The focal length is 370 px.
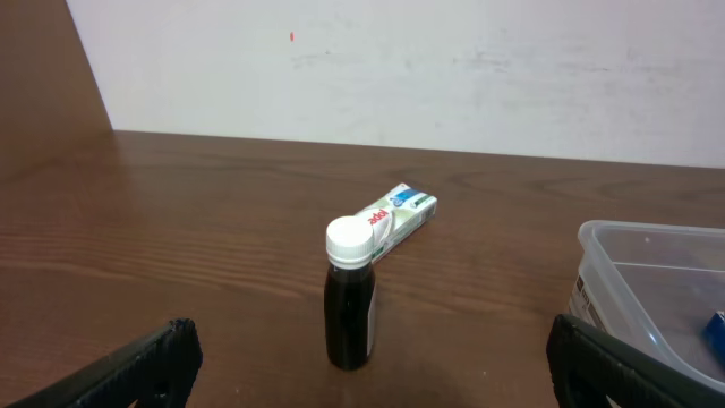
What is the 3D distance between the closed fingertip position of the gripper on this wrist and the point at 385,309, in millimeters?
233

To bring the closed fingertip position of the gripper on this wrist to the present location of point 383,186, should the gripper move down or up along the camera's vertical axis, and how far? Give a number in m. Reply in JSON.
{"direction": "up", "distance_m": 0.059}

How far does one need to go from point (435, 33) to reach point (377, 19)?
8.4 cm

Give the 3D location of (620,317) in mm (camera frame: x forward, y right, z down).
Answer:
(212, 149, 66)

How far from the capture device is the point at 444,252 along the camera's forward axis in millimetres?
388

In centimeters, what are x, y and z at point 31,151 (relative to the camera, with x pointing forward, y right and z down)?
(53.0, -48.6, -7.8)

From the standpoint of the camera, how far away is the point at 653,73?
509 mm

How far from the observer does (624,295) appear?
0.21m

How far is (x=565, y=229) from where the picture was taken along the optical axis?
1.399 feet

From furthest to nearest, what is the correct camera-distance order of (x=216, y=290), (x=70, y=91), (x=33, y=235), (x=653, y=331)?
(x=70, y=91), (x=33, y=235), (x=216, y=290), (x=653, y=331)

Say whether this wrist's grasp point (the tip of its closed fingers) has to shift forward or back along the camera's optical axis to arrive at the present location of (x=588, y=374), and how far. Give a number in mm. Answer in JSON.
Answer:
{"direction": "back", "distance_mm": 17}

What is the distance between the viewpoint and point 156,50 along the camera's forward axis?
1.925 feet

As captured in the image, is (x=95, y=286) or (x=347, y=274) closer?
(x=347, y=274)

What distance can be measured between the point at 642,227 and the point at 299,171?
410mm

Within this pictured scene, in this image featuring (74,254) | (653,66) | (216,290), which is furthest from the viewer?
(653,66)

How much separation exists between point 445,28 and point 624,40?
24.1 cm

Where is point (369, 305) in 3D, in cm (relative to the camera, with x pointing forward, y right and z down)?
(25.4, 0.4, 6.9)

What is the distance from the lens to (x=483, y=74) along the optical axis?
1.773ft

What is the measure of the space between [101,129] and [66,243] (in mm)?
347

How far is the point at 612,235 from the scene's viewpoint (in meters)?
0.26

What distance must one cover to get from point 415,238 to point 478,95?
0.28 m

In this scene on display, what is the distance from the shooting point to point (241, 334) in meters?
0.29

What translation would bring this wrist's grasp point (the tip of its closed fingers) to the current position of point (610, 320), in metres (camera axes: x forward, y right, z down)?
(0.127, 0.151, 0.037)

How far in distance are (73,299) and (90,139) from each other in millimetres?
420

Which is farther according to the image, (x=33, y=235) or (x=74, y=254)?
(x=33, y=235)

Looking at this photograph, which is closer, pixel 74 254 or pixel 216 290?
pixel 216 290

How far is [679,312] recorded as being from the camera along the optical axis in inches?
11.28
